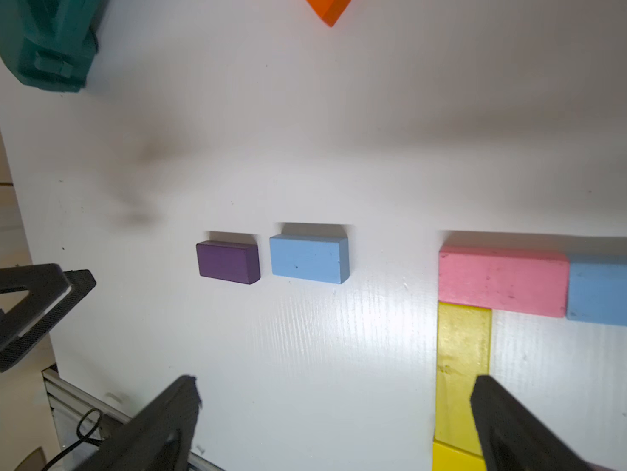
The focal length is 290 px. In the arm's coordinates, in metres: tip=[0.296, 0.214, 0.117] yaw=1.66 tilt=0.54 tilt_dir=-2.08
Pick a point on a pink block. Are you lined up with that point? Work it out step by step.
Pink block: pixel (518, 281)
Where the gripper would land: (402, 290)
Gap right in the picture ≈ 0.061 m
Gap up in the picture ≈ 0.020 m
Picture right, in the arm's axes = (cos(yaw), sin(yaw)) = (cos(1.66), sin(1.66)) = (-0.089, 0.996)
Picture up, in the arm's axes = (-sin(yaw), cos(yaw)) = (-0.996, -0.089)
Move = gap right · picture right + gap up · picture up = 0.061 · (-0.089, 0.996) + 0.020 · (-0.996, -0.089) = (-0.025, 0.059) m
Goal = tip + move = (0.296, 0.214) + (-0.025, 0.059) = (0.271, 0.273) m
Length of the move = √((-0.025)² + 0.059²) = 0.064 m
Lined up (within 0.02 m)? 0.064 ≥ 0.02, so no
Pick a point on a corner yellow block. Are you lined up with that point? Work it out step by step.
Corner yellow block: pixel (464, 323)
Where the gripper would land: (402, 290)
Gap right in the picture ≈ 0.038 m
Gap up in the picture ≈ -0.009 m
Picture right, in the arm's axes = (cos(yaw), sin(yaw)) = (cos(1.66), sin(1.66)) = (-0.089, 0.996)
Picture up, in the arm's axes = (-sin(yaw), cos(yaw)) = (-0.996, -0.089)
Move = gap right · picture right + gap up · picture up = 0.038 · (-0.089, 0.996) + (-0.009) · (-0.996, -0.089) = (0.006, 0.039) m
Goal = tip + move = (0.296, 0.214) + (0.006, 0.039) = (0.302, 0.253) m
Length of the move = √(0.006² + 0.039²) = 0.039 m
Lined up (within 0.02 m)? 0.039 ≥ 0.02, so no
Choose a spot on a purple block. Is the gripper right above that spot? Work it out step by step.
Purple block: pixel (229, 261)
Where the gripper would land: (402, 290)
Gap right in the picture ≈ -0.140 m
Gap up in the picture ≈ 0.005 m
Picture right, in the arm's axes = (cos(yaw), sin(yaw)) = (cos(1.66), sin(1.66)) = (-0.089, 0.996)
Picture up, in the arm's axes = (-sin(yaw), cos(yaw)) = (-0.996, -0.089)
Move = gap right · picture right + gap up · picture up = -0.140 · (-0.089, 0.996) + 0.005 · (-0.996, -0.089) = (0.007, -0.140) m
Goal = tip + move = (0.296, 0.214) + (0.007, -0.140) = (0.303, 0.074) m
Length of the move = √(0.007² + (-0.140)²) = 0.140 m
Lined up (within 0.02 m)? 0.140 ≥ 0.02, so no
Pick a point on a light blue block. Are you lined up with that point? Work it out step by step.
Light blue block: pixel (311, 257)
Where the gripper would land: (402, 290)
Gap right in the picture ≈ -0.063 m
Gap up in the picture ≈ 0.017 m
Picture right, in the arm's axes = (cos(yaw), sin(yaw)) = (cos(1.66), sin(1.66)) = (-0.089, 0.996)
Picture up, in the arm's axes = (-sin(yaw), cos(yaw)) = (-0.996, -0.089)
Move = gap right · picture right + gap up · picture up = -0.063 · (-0.089, 0.996) + 0.017 · (-0.996, -0.089) = (-0.011, -0.064) m
Goal = tip + move = (0.296, 0.214) + (-0.011, -0.064) = (0.285, 0.150) m
Length of the move = √((-0.011)² + (-0.064)²) = 0.065 m
Lined up (within 0.02 m)? 0.065 ≥ 0.02, so no
